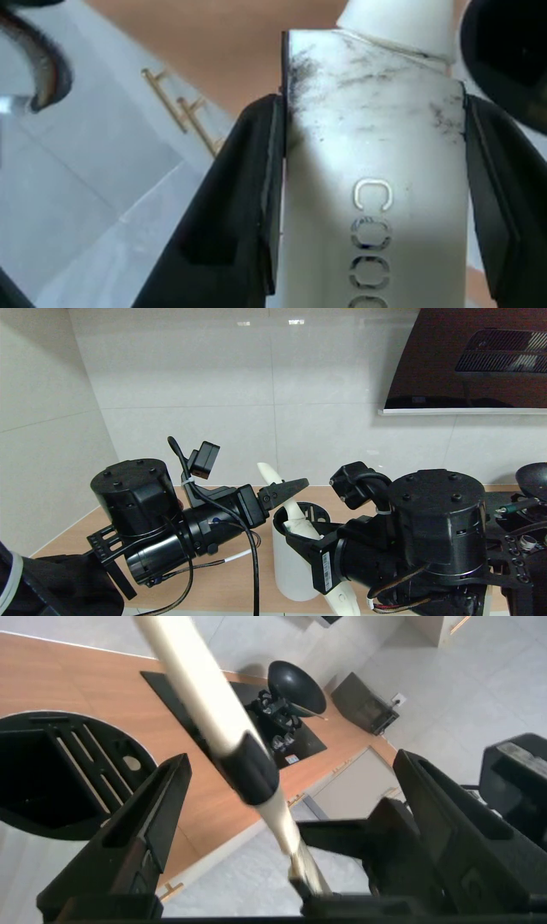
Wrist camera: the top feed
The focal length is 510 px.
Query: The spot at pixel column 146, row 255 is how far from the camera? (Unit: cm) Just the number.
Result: 139.4
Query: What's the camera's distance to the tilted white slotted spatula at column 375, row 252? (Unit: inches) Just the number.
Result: 4.7
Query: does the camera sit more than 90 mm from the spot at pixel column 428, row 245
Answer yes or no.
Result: Yes
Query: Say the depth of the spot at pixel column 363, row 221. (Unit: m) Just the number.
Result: 0.119
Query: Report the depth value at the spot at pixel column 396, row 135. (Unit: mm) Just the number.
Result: 122
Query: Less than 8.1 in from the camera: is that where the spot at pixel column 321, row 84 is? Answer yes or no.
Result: Yes
